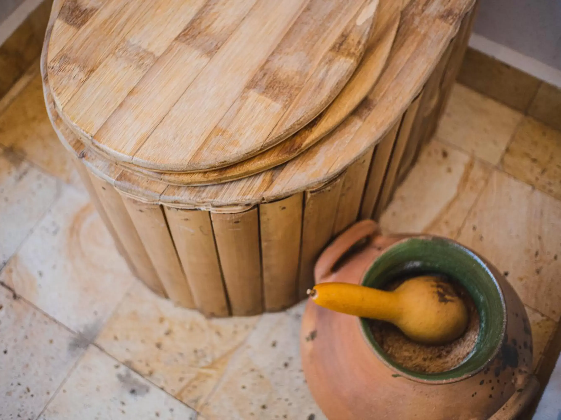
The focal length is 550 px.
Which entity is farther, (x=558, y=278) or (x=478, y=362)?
(x=558, y=278)

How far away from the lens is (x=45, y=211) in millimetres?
1433

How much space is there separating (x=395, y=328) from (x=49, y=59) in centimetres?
77

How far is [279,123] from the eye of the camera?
2.71 feet

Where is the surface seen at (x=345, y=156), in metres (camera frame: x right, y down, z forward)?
(0.10, -0.08, 0.86)

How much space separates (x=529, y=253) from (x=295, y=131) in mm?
846

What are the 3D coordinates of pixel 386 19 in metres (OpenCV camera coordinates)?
(0.18, -0.33, 0.96)

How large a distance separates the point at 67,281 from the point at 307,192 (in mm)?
778

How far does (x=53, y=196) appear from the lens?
1.45 m

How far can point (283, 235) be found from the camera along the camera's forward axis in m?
0.95

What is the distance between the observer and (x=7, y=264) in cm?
137

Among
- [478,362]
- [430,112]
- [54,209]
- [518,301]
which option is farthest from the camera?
[54,209]

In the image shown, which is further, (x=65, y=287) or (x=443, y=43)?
(x=65, y=287)

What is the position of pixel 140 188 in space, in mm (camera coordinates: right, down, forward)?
(-213, -32, 833)

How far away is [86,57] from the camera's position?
2.89 ft

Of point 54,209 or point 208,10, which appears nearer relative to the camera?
point 208,10

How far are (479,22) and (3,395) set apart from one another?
1488mm

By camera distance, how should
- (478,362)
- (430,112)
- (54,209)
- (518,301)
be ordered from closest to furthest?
(478,362), (518,301), (430,112), (54,209)

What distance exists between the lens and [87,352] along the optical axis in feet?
4.20

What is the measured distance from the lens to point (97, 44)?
0.89 meters

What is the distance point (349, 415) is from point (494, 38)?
1060 mm

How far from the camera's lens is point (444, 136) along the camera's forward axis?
153cm

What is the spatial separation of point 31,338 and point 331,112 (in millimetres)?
916
